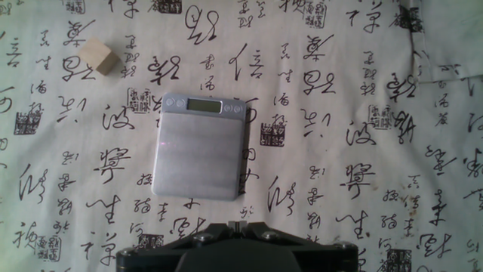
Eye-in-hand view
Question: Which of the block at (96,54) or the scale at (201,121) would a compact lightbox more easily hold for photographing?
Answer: The block.

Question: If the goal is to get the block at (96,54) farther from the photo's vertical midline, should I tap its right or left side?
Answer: Right.

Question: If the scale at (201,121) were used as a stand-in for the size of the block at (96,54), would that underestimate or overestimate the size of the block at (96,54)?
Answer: Overestimate.

